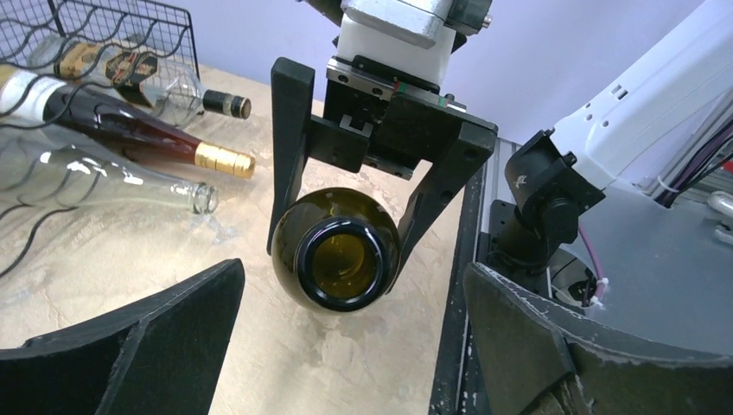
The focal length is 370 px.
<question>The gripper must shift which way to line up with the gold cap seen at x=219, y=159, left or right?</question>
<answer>Left.</answer>
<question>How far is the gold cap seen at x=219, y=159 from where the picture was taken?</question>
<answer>429 millimetres.</answer>
